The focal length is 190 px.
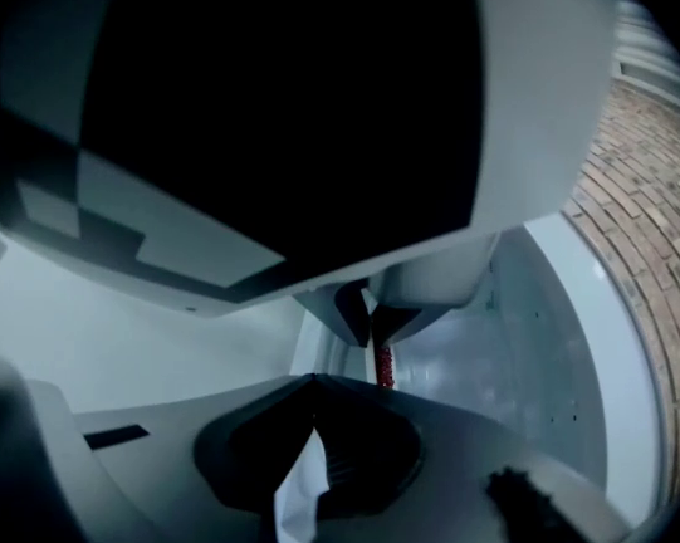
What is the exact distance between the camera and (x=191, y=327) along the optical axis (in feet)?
0.43

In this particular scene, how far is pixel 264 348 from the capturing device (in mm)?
178

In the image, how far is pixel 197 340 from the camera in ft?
0.43

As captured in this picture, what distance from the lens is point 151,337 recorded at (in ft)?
0.33

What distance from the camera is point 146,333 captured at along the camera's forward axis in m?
0.10

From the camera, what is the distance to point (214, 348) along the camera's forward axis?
0.458 ft

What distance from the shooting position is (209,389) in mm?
121

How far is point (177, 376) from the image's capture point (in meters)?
0.11

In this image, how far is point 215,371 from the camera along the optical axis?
132mm
